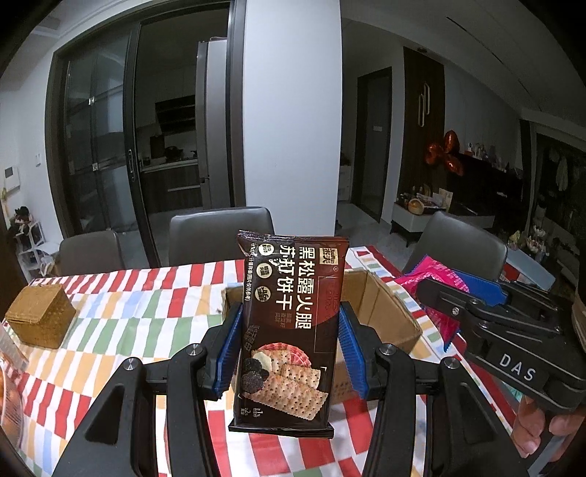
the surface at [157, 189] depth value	2.94m
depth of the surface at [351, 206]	3.44m
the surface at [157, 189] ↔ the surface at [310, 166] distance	2.73m
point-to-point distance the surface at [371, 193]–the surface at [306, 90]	2.39m
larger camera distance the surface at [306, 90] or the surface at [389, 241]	The surface at [389, 241]
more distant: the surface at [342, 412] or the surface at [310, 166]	The surface at [310, 166]
